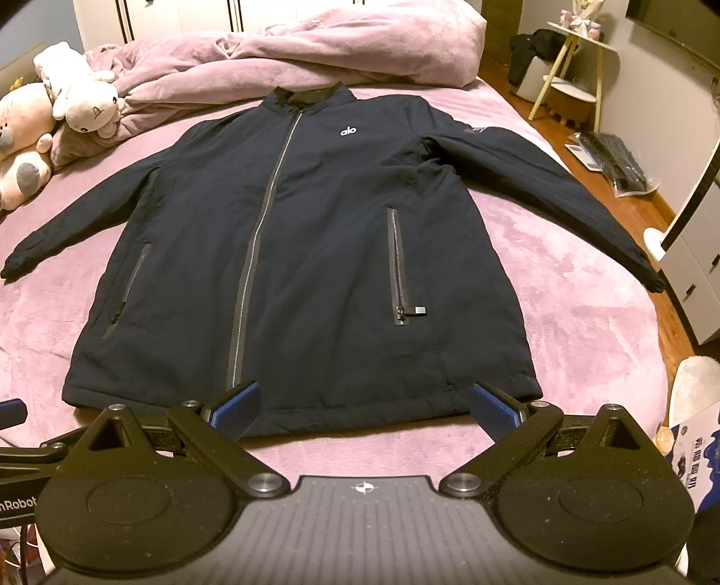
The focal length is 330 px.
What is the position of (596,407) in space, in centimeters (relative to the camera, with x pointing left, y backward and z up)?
(-23.9, -27.6, -10.8)

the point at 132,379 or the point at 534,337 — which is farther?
the point at 534,337

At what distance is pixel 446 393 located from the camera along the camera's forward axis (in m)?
0.286

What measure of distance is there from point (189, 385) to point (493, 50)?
3.697m

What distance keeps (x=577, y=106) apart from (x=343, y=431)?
230.9 centimetres

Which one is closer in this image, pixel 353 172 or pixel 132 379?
pixel 132 379

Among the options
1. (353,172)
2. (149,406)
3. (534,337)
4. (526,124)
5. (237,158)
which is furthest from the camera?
(526,124)

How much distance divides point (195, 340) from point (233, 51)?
34.32 inches

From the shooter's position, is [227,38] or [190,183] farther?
[227,38]

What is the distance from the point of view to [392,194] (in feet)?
1.390

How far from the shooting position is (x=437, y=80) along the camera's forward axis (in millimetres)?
695

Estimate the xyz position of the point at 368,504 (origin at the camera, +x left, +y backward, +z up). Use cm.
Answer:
(-0.1, -4.8, -3.3)

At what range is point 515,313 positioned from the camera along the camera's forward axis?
0.318 meters

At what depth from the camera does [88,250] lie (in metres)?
0.434

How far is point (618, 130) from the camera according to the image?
1.402 meters

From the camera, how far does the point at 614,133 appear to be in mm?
1449

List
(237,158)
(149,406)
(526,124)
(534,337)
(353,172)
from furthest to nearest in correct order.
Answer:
(526,124) → (237,158) → (353,172) → (534,337) → (149,406)

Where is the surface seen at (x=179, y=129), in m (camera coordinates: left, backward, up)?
(0.468, -0.676, 0.438)

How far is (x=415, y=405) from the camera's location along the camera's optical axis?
0.935 feet

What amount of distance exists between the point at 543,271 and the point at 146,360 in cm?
45.6

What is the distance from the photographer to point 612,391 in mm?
284

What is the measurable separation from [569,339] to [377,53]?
73.2 cm

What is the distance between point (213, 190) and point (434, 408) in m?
0.433
